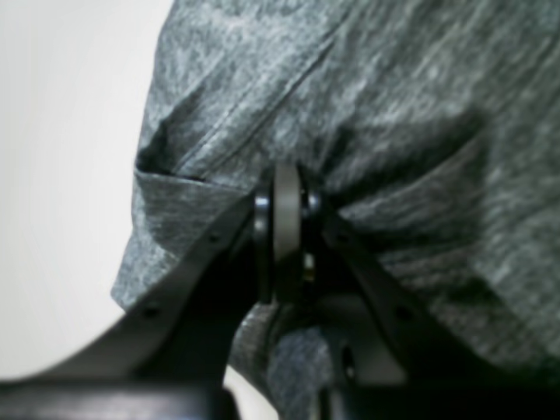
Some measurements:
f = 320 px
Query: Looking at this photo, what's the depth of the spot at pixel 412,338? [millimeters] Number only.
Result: 56
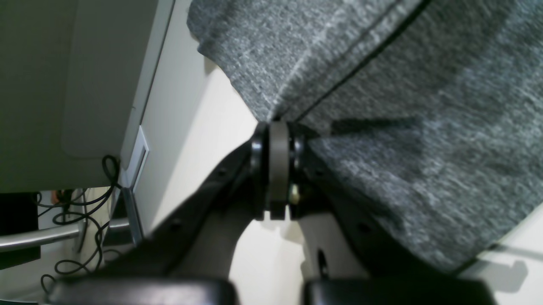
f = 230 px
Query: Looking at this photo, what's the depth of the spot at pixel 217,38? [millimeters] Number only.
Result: 236
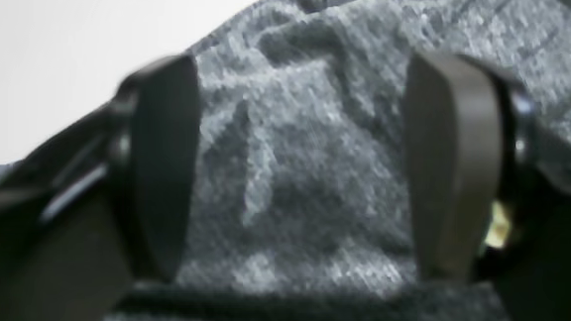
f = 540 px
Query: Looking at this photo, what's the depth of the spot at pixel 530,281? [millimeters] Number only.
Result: 84
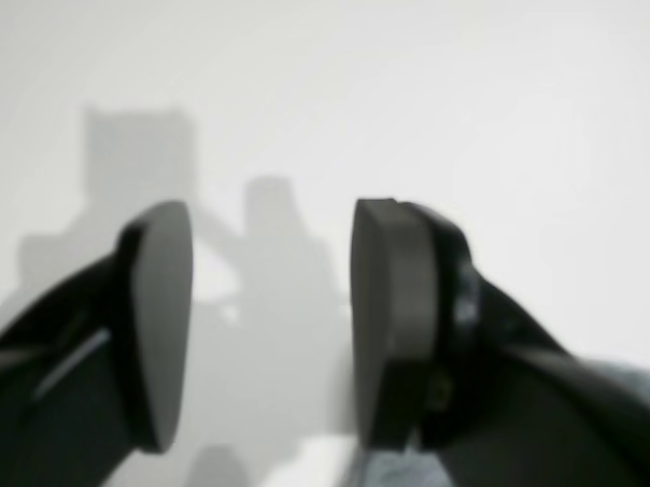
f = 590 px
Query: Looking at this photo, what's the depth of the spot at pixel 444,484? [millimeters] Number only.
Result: 180
